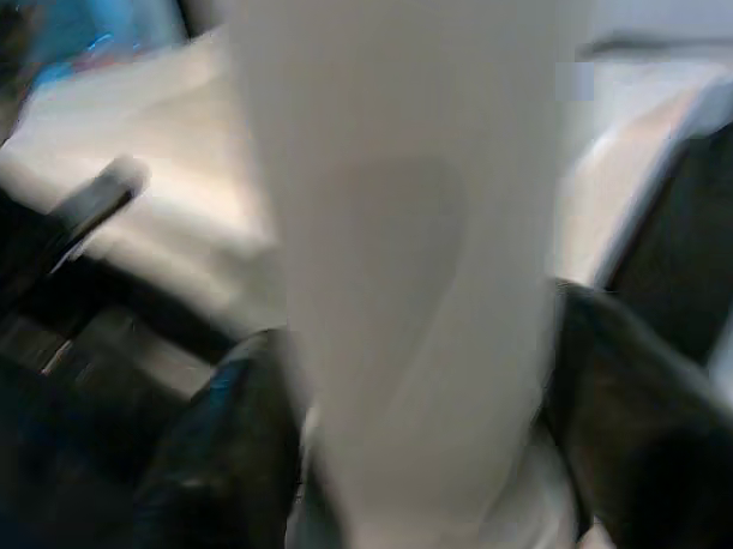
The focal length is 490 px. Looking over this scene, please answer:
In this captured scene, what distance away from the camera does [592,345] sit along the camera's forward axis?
65 mm

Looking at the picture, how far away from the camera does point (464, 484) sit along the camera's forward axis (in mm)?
68

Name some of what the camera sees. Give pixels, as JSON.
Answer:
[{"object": "leg", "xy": [401, 285]}]

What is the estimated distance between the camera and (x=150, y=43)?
82.9 cm

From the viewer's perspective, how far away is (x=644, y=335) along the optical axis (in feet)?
0.216

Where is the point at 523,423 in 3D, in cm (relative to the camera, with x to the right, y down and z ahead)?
(2.2, 2.1, 6.8)

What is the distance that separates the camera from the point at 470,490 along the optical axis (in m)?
0.069

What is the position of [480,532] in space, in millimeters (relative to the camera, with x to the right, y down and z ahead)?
(17, 38, 73)

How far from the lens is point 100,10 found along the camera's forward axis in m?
0.840

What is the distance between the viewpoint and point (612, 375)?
0.204 feet

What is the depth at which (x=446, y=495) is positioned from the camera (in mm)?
69

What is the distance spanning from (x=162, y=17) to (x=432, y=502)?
3.373 ft
